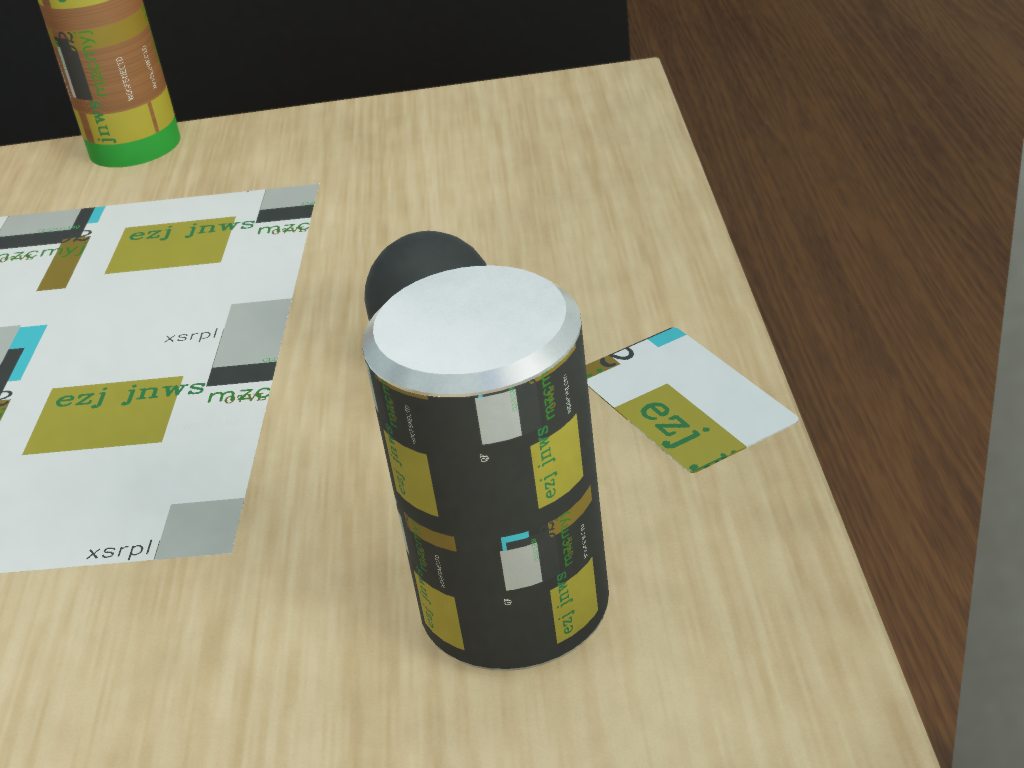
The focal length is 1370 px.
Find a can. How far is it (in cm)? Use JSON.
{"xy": [492, 462], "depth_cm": 40.0}
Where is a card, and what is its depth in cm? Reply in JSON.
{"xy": [686, 399], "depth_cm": 56.4}
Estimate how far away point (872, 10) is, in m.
2.752
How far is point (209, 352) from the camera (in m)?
0.635
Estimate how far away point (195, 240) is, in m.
0.724
